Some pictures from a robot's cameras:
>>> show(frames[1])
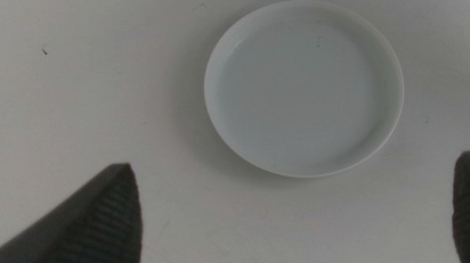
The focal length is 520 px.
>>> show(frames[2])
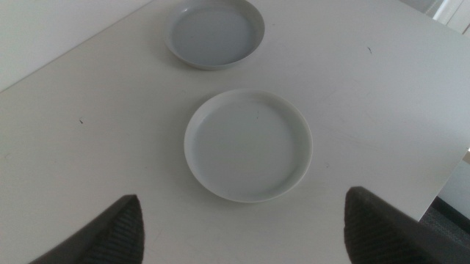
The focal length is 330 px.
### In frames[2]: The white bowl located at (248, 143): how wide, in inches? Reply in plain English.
The white bowl located at (248, 143): about 7.4in.

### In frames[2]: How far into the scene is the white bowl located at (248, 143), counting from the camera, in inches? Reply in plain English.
Close to 20.0in.

